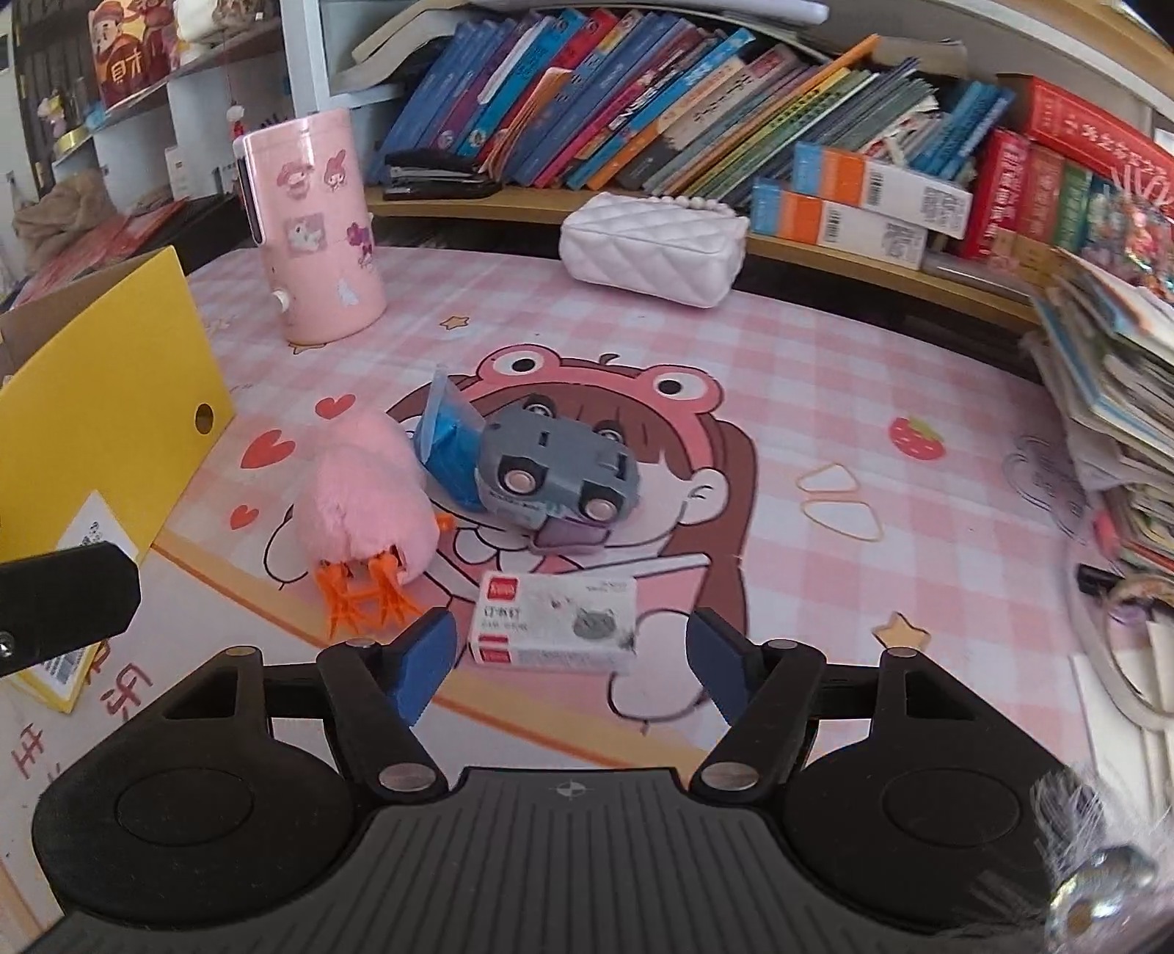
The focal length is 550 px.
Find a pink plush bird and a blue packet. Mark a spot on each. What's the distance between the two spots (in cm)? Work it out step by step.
Pink plush bird: pixel (364, 500), depth ≈ 15.8 cm
Blue packet: pixel (448, 434), depth ≈ 20.8 cm
Gap in the image plane ≈ 2.9 cm
Depth gap = 20.8 - 15.8 = 5.0 cm
Straight-line distance = √(gap in the image plane² + depth gap²) = √(2.9² + 5.0²) = 5.8 cm
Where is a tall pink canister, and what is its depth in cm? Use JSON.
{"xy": [316, 228], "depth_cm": 29.2}
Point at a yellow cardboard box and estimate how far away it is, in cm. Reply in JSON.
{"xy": [111, 412], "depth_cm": 18.7}
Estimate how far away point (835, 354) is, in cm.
31.8
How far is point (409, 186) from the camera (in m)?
0.48
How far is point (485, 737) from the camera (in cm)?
15.9
